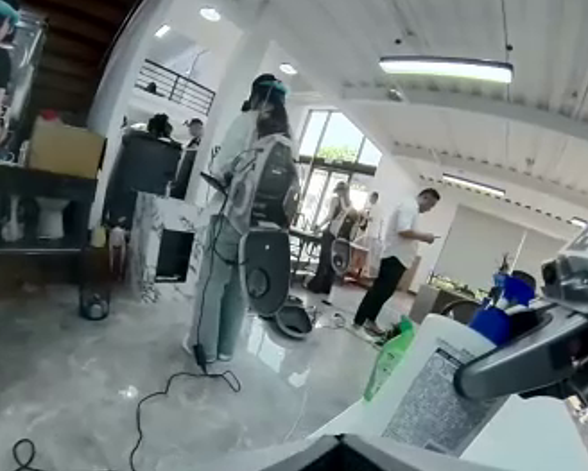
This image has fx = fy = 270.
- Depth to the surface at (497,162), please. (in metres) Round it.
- About 3.98 m from the camera.
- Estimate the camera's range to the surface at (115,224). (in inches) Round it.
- 96 in, roughly.
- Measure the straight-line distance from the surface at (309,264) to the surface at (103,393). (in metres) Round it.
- It's about 3.45 m.
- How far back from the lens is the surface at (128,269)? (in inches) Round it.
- 89 in.
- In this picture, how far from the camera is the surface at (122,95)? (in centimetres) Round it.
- Roughly 227 cm from the viewpoint.
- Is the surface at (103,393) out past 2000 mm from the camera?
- no
